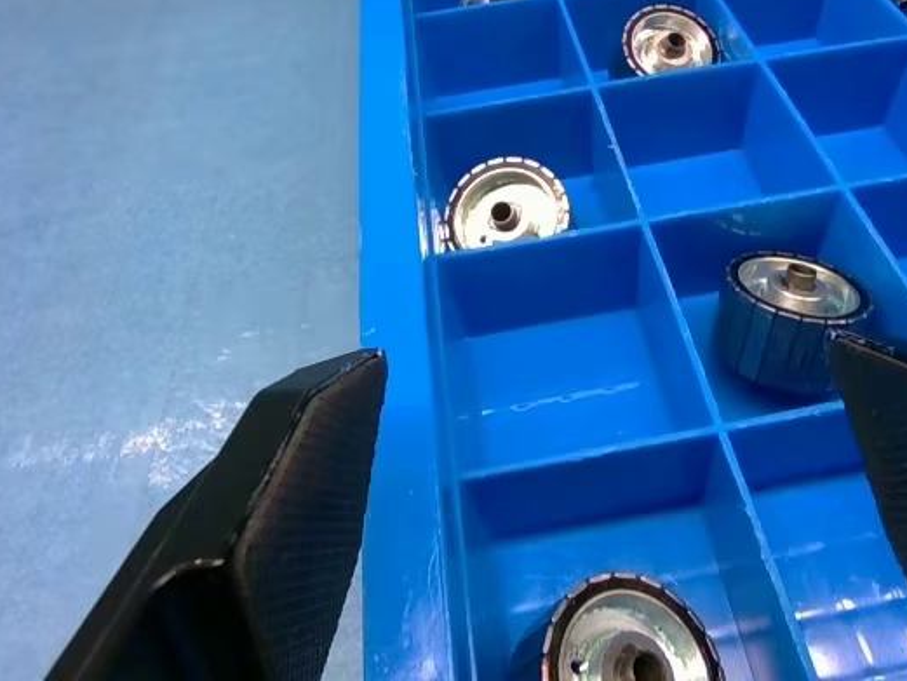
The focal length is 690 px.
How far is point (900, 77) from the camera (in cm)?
22.4
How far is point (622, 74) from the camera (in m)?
0.239
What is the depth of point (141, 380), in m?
0.200
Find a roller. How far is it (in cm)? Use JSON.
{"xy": [611, 640], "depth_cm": 12.2}
